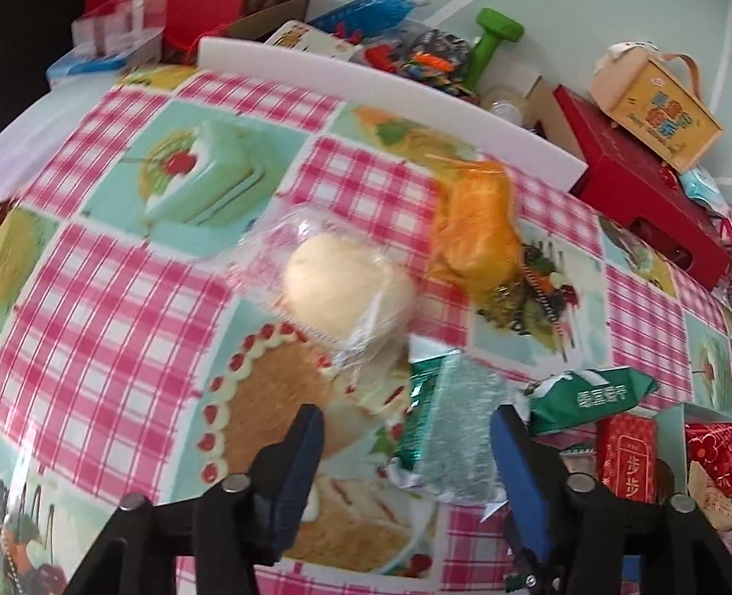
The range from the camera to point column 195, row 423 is 13.8 cm.
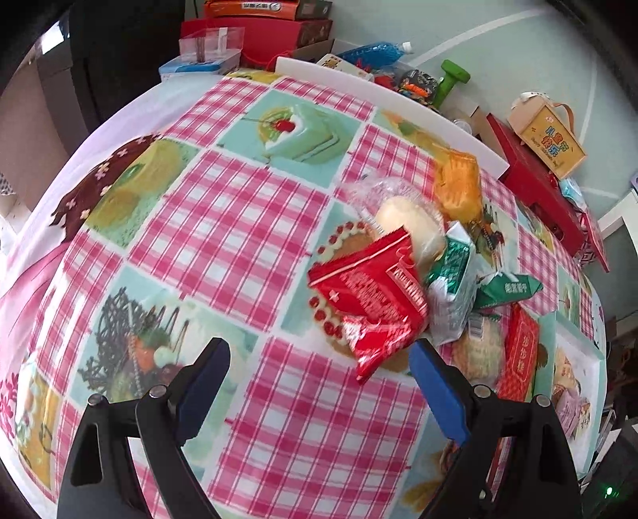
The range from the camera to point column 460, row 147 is 29.2 cm.
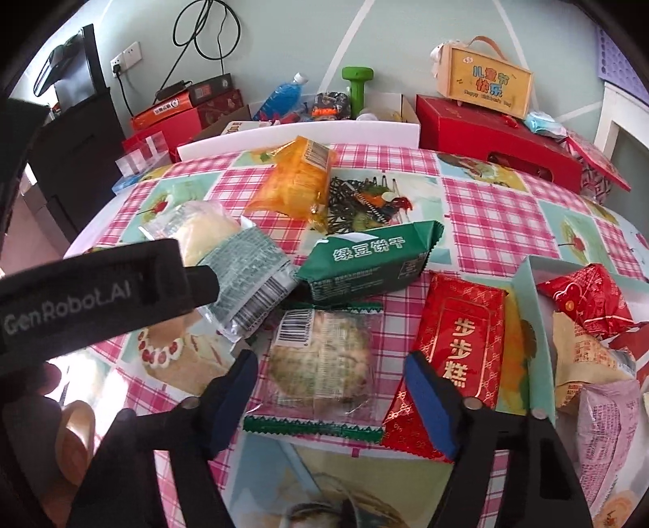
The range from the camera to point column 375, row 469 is 9.8 cm.
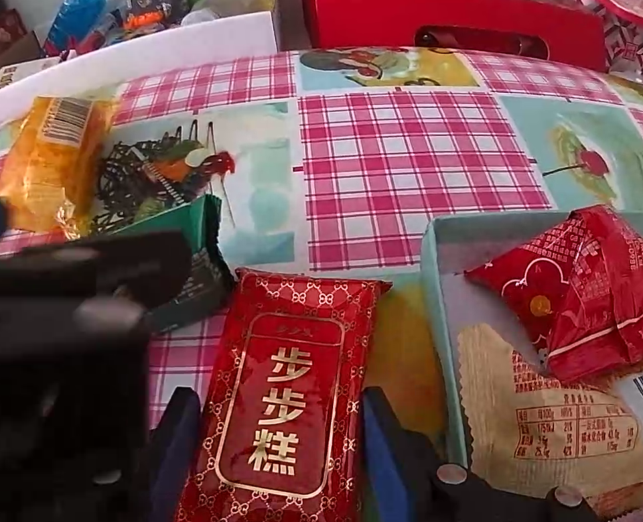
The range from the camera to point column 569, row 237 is 11.3 cm.
